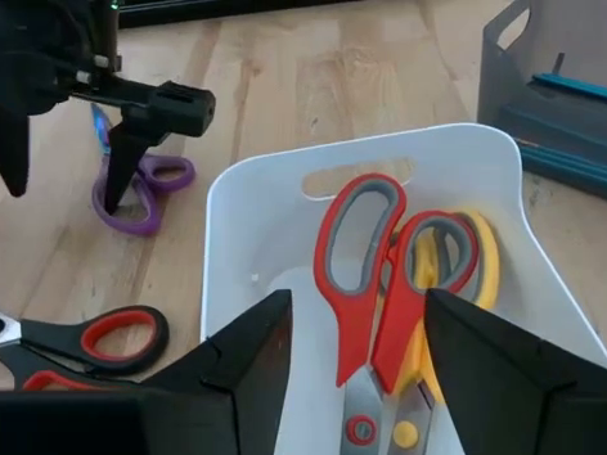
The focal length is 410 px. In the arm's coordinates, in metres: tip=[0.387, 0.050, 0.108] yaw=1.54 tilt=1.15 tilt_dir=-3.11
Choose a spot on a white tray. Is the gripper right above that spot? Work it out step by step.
White tray: at (265, 217)
Going straight down, the gripper lands at: (370, 441)
Offset right in the picture ≈ -0.044 m
Offset up in the picture ≈ 0.091 m
Picture right, in the arm's axes = (cos(yaw), sin(yaw)) = (cos(1.54), sin(1.54)) = (0.031, 1.000)
Picture up, in the arm's axes = (-sin(yaw), cos(yaw)) = (-1.000, 0.031)
Move = offset right * picture right + offset up * picture up = -0.044 * (0.031, 1.000) + 0.091 * (-1.000, 0.031) = (-0.092, -0.041) m
Target = tip + move = (0.387, 0.050) + (-0.092, -0.041) = (0.295, 0.009) m
Distance to move = sqrt((-0.092)^2 + (-0.041)^2) = 0.101 m
Lined up (within 0.02 m)? 0.101 >= 0.02, so no
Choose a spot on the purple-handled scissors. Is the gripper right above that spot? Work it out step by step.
Purple-handled scissors: at (148, 185)
Going straight down, the gripper lands at: (370, 441)
Offset right in the picture ≈ -0.149 m
Offset up in the picture ≈ 0.178 m
Picture right, in the arm's axes = (cos(yaw), sin(yaw)) = (cos(1.54), sin(1.54)) = (0.031, 1.000)
Picture up, in the arm's axes = (-sin(yaw), cos(yaw)) = (-1.000, 0.031)
Move = offset right * picture right + offset up * picture up = -0.149 * (0.031, 1.000) + 0.178 * (-1.000, 0.031) = (-0.183, -0.143) m
Target = tip + move = (0.387, 0.050) + (-0.183, -0.143) = (0.204, -0.093) m
Distance to move = sqrt((-0.183)^2 + (-0.143)^2) = 0.232 m
Lined up (within 0.02 m)? 0.232 >= 0.02, so no
